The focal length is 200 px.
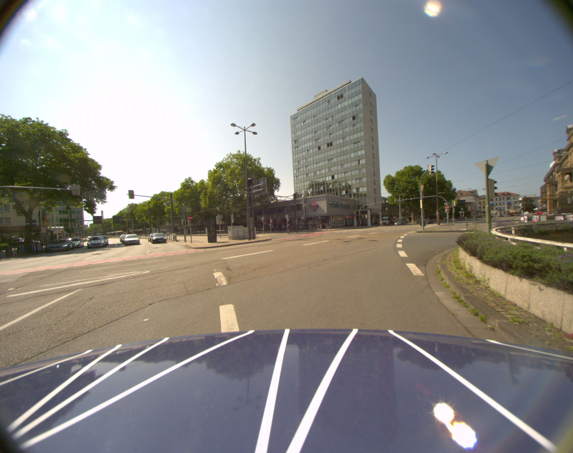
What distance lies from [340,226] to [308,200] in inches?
457

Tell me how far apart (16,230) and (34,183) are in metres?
28.7

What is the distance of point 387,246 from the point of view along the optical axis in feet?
39.8

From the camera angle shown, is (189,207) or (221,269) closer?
(221,269)

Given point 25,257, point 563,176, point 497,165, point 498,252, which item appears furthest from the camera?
point 563,176

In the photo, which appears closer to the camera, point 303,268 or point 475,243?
point 475,243

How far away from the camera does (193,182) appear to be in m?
70.7

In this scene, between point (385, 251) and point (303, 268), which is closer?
point (303, 268)

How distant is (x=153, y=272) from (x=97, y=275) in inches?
93.2

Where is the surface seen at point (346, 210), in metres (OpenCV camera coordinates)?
(17.20, -5.15, 58.57)

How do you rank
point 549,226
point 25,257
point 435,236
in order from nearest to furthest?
point 549,226 → point 435,236 → point 25,257

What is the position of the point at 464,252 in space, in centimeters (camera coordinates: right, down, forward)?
(468, 61, 532)

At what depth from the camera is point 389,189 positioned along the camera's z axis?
76699mm

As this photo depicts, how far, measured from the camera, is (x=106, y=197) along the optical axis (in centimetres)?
3826

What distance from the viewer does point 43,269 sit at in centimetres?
1070

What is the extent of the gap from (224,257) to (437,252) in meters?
10.6

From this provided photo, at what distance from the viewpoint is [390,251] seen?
33.9ft

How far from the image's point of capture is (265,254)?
11.1m

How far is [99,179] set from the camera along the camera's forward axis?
35.9m

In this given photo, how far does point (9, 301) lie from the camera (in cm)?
536

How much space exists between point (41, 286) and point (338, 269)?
10217 mm

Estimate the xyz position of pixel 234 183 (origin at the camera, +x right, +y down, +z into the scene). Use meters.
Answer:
(-13.47, -11.47, 50.91)

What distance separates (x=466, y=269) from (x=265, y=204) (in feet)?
169
